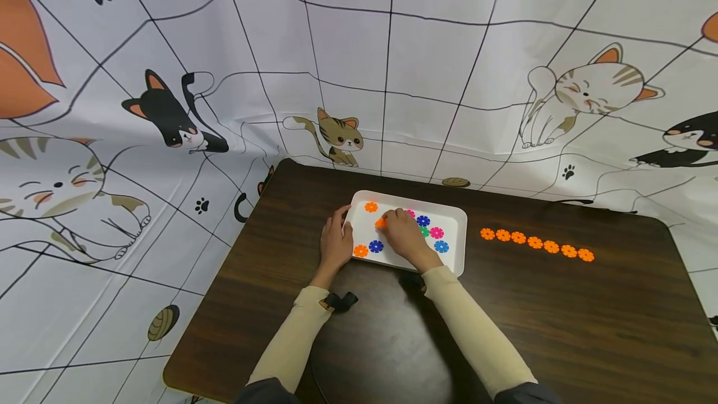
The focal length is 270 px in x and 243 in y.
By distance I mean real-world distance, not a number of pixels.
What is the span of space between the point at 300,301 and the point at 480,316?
295 millimetres

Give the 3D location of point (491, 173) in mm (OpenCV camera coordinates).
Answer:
(262, -65, 552)

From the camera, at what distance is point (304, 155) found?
2.225 ft

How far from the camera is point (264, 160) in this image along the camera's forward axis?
67.9 cm

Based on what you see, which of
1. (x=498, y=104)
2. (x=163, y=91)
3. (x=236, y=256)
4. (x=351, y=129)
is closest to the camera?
(x=163, y=91)

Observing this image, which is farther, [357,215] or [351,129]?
[357,215]

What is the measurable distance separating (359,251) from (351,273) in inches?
2.18

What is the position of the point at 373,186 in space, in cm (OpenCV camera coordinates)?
(2.7, -4.6, 71.7)

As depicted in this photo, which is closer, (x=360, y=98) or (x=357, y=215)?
(x=360, y=98)

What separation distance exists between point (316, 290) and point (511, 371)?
32.1 centimetres

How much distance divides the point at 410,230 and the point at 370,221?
132 mm

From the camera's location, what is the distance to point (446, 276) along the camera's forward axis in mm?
461

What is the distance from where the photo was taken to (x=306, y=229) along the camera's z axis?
637 millimetres

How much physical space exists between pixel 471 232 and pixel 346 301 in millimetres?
343

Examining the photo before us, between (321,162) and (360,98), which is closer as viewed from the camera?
(360,98)

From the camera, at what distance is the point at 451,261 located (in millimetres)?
599

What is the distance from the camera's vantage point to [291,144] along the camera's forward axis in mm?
664

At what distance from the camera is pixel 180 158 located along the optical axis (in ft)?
1.39

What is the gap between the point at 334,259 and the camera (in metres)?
0.53

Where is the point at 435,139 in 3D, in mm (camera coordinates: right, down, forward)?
(132, -126, 495)

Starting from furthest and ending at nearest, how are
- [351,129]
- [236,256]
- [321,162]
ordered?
[321,162], [236,256], [351,129]

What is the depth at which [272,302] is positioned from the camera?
54.3cm

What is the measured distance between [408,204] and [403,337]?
30.9 cm
